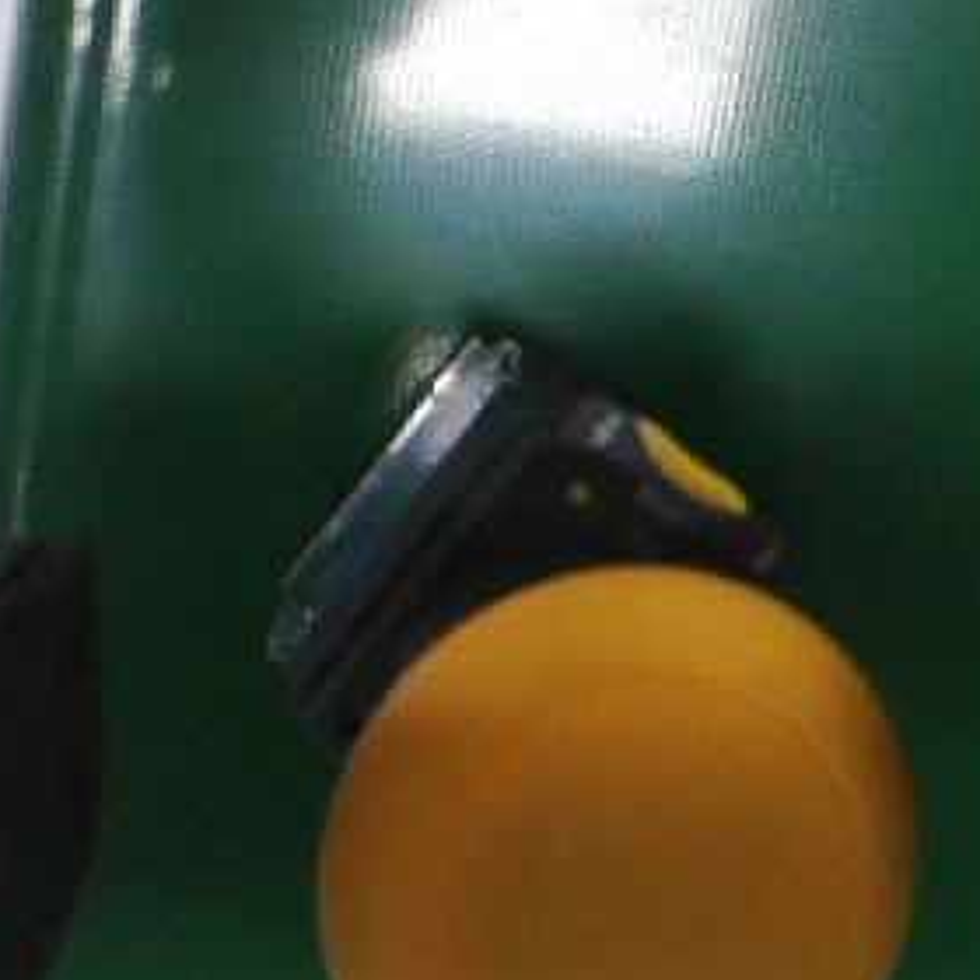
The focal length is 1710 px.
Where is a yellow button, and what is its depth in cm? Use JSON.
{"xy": [621, 848], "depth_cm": 11.3}
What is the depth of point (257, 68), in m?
0.169
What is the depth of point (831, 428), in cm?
18.5
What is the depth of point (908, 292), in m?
0.184
